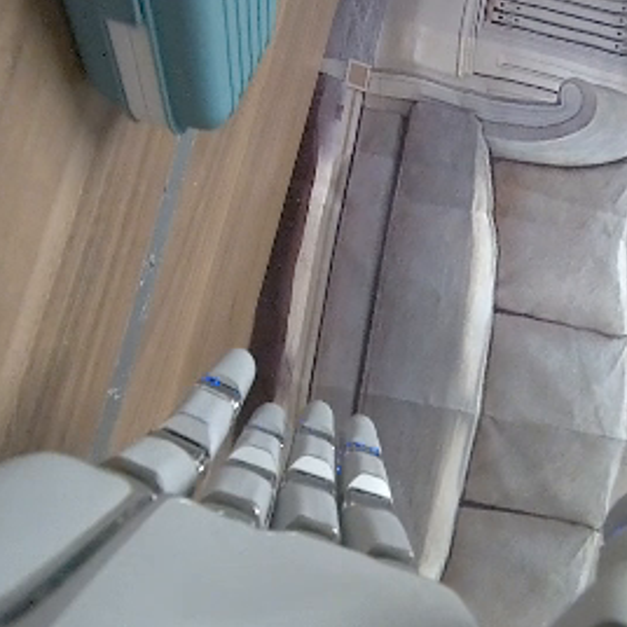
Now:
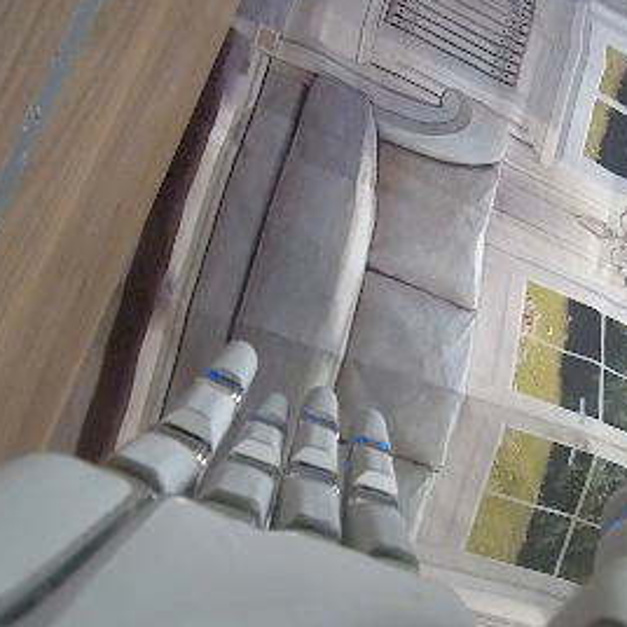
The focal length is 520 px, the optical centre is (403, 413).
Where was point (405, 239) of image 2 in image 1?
[534, 267]
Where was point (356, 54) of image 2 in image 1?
[456, 67]
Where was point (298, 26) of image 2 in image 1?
[389, 52]
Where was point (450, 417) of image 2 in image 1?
[610, 467]
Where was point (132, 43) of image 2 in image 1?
[234, 136]
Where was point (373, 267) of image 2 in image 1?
[501, 308]
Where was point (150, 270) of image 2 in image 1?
[267, 351]
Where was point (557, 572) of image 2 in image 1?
out of view
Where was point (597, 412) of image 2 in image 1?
out of view
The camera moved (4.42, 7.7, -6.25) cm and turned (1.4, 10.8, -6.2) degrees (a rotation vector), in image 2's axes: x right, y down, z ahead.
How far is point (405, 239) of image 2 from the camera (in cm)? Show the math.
Match in image 1: (534, 267)
Lens distortion: small, but non-square pixels can throw off triangulation
Depth by eye ≈ 63.7 cm
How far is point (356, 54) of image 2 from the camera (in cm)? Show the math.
Match in image 1: (456, 67)
Lens distortion: small, but non-square pixels can throw off triangulation
Depth by eye ≈ 64.1 cm
